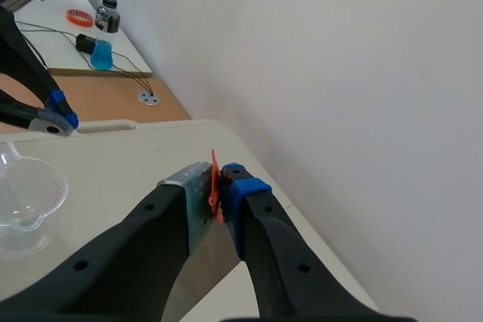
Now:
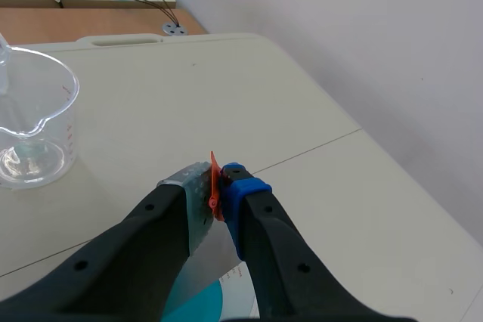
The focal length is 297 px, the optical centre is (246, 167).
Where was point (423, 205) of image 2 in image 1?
[337, 271]
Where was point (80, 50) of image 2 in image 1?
[66, 137]
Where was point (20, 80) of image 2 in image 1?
[21, 177]
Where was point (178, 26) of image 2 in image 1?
[152, 95]
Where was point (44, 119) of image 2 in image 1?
[42, 216]
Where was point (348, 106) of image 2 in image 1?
[291, 179]
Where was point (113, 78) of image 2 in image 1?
[91, 163]
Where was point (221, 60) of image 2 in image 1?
[182, 144]
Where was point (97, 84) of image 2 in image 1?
[77, 167]
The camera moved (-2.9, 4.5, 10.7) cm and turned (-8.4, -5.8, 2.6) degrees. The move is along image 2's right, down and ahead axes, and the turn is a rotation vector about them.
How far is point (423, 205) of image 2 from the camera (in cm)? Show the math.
Match in image 1: (337, 271)
Lens distortion: small
With the camera's turn undone = (337, 271) rotated by (8.4, 5.8, -2.6) degrees = (370, 222)
Shift in x = 370 − 423 = -53 px
Pixels from centre = 370 − 246 = 124 px
Depth = (focal length × move right − pixels from centre × move ahead) ÷ shift = (297 × (-2.9) − 124 × 10.7) ÷ (-53) = (-861.3 − 1326.8) ÷ (-53) = -2188.1 ÷ (-53) = 41.3 cm
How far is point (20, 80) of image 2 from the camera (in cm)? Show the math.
Match in image 1: (21, 177)
Lens distortion: too large to triangulate
Depth ≈ 24.1 cm
